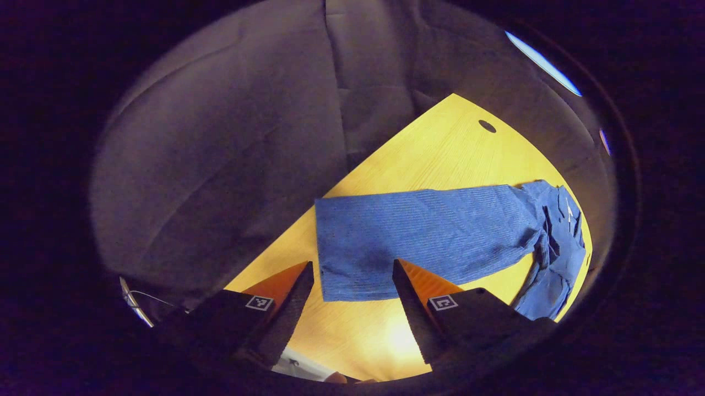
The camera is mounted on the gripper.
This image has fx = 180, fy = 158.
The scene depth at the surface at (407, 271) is 11.6 cm.
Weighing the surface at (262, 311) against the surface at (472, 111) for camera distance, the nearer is the surface at (262, 311).
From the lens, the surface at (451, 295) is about 7.1 cm away.
